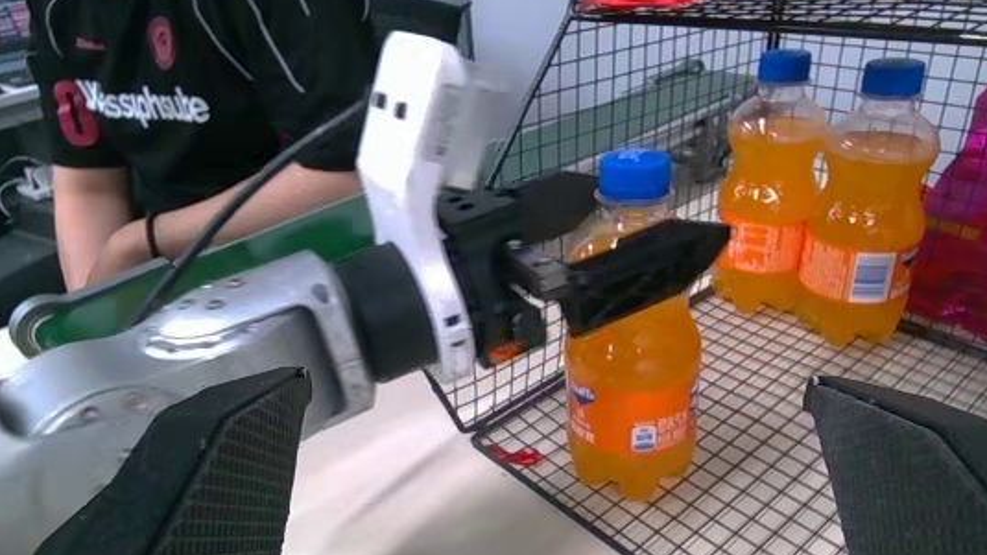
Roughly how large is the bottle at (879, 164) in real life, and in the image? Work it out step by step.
Physical size ≈ 15.8 cm
Opposite edges: (843, 346), (901, 59)
Size in pixels = √((901 - 843)² + (346 - 59)²) = 293 px
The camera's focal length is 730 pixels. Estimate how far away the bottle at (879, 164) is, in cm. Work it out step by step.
Distance from the camera = focal length · physical size / size in pixels = 730 · 15.8 / 293 = 39.4 cm
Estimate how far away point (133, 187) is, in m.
0.903
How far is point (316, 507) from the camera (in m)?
0.362
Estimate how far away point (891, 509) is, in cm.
8.2
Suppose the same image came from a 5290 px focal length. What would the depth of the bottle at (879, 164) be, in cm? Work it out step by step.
Distance from the camera = focal length · physical size / size in pixels = 5290 · 15.8 / 293 = 285.3 cm
